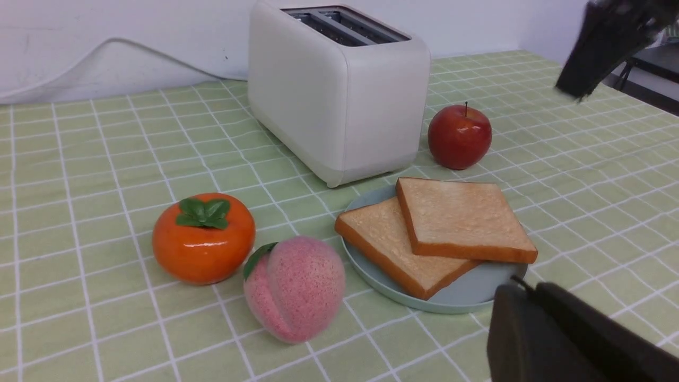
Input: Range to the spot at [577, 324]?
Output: It's roughly 9.6 centimetres from the lens.
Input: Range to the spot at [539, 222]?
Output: It's roughly 54.6 centimetres from the lens.
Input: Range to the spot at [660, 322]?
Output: It's roughly 43.6 centimetres from the lens.
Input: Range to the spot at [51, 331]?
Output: It's roughly 36.4 centimetres from the lens.
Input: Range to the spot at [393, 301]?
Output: It's roughly 42.4 centimetres from the lens.
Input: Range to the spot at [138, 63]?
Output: It's roughly 72.6 centimetres from the lens.
